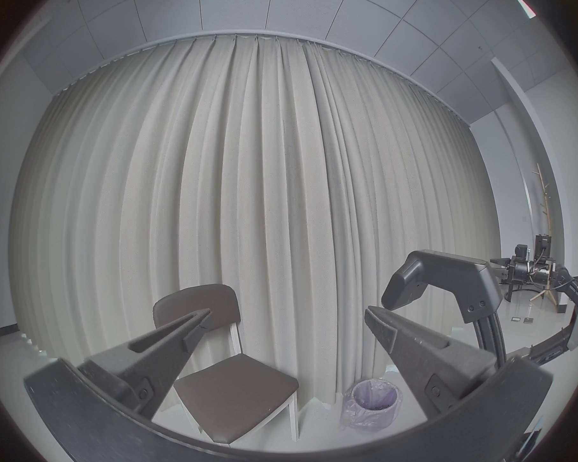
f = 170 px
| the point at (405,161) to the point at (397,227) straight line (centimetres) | 51 |
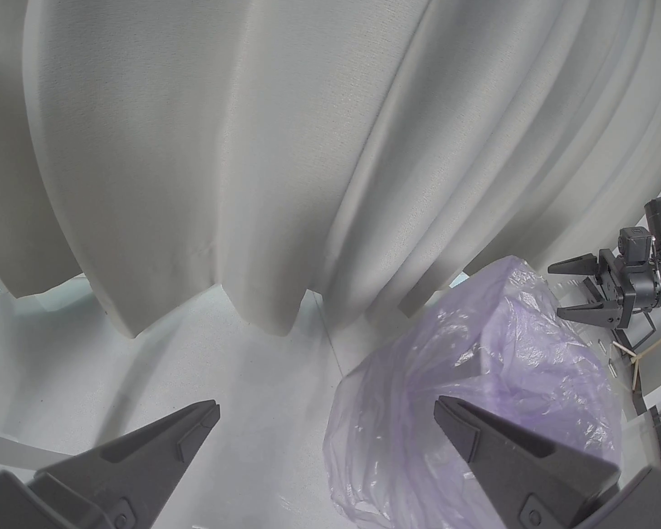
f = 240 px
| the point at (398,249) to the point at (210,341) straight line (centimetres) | 29 |
